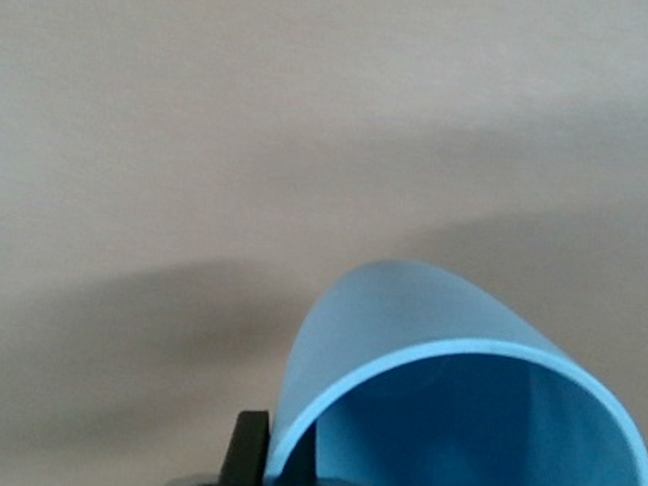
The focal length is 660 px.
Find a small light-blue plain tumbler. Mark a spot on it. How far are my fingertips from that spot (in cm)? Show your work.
Where the fingertips would meet: at (275, 477), depth ≈ 16.4 cm
Small light-blue plain tumbler: at (441, 403), depth ≈ 23.5 cm
Ahead = object depth - fingertip depth = 23.5 - 16.4 = 7.1 cm
Right of the fingertips ≈ 5.5 cm
Down from the fingertips ≈ 0.0 cm
Straight-line distance = sqrt(ahead^2 + right^2 + down^2) = sqrt(7.1^2 + 5.5^2 + 0.0^2) = 9.0 cm
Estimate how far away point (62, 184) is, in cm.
29.4
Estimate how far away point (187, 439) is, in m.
0.318
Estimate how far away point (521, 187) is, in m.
0.333
